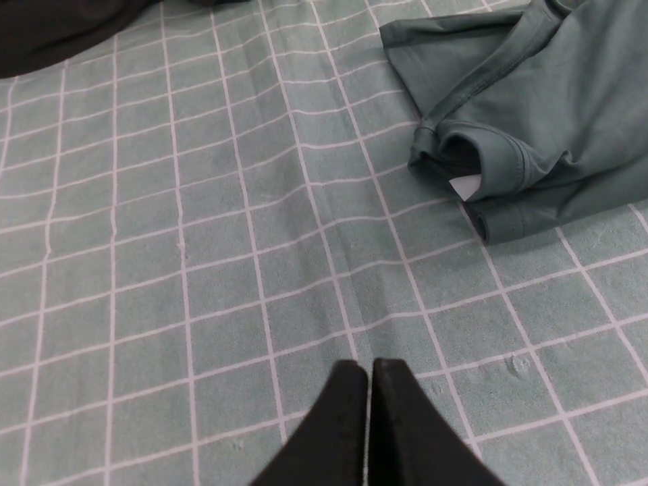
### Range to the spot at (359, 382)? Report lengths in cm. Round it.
Looks like 10 centimetres.

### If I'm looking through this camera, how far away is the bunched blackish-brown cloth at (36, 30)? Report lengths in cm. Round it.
About 57 centimetres from the camera.

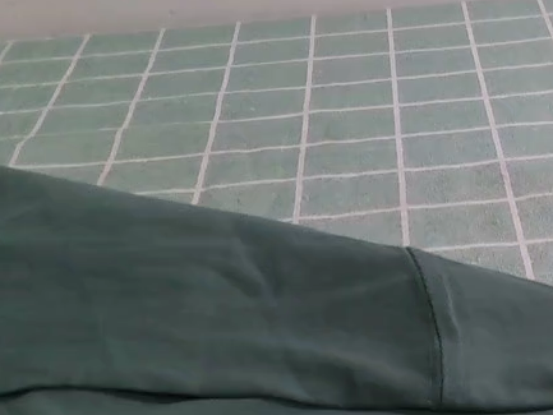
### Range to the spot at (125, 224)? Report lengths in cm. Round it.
Looks like 50 centimetres.

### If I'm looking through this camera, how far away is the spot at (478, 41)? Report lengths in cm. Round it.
About 68 centimetres from the camera.

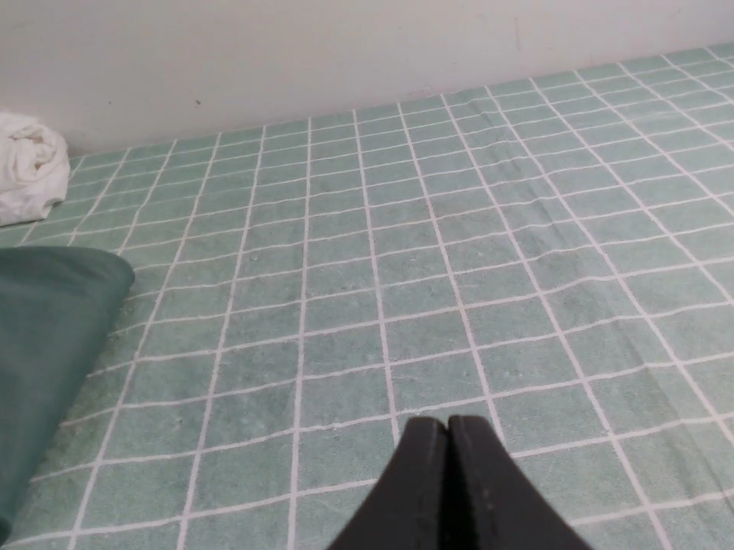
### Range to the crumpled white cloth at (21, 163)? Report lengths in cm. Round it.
Looks like 69 centimetres.

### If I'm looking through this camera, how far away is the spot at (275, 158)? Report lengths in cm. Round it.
About 67 centimetres from the camera.

